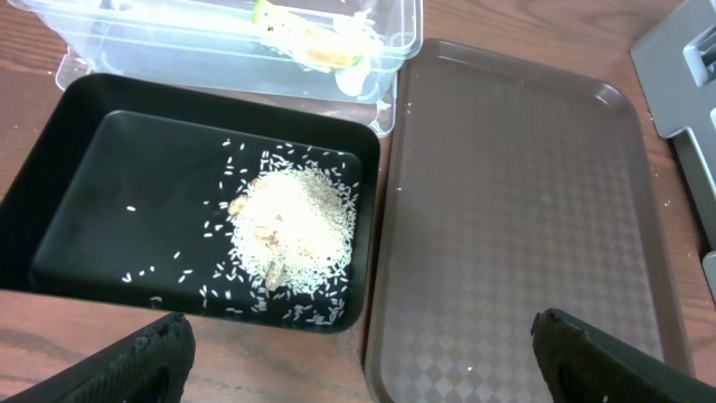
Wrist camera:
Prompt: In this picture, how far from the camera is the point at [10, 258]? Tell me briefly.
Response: I'd say 264 mm.

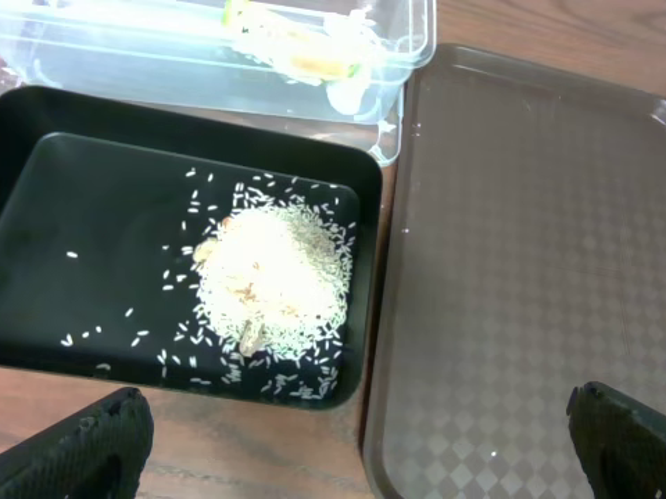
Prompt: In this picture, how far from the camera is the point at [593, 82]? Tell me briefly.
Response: I'd say 432 mm.

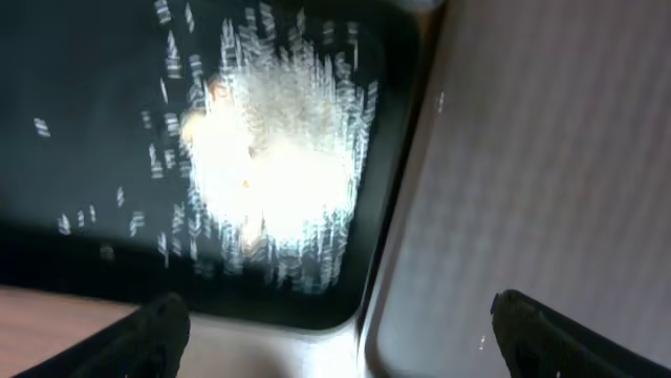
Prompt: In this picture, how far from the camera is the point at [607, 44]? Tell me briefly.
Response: I'd say 216 mm.

